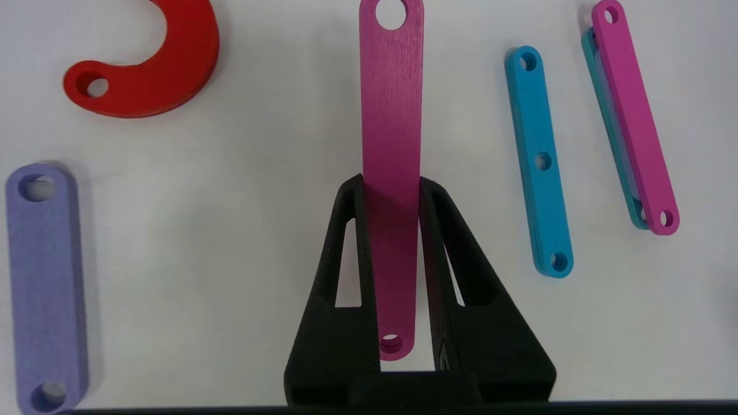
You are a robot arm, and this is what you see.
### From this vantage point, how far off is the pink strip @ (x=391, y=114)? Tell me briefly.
11 cm or so.

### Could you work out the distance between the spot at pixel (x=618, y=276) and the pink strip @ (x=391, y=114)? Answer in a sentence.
The distance is about 17 cm.

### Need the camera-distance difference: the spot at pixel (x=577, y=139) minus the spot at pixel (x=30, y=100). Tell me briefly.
Something like 6 cm.

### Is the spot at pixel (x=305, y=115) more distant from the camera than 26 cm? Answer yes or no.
No

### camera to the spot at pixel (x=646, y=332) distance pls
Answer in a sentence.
It's about 20 cm away.

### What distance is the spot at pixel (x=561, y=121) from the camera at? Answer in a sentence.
The spot at pixel (x=561, y=121) sits about 20 cm away.

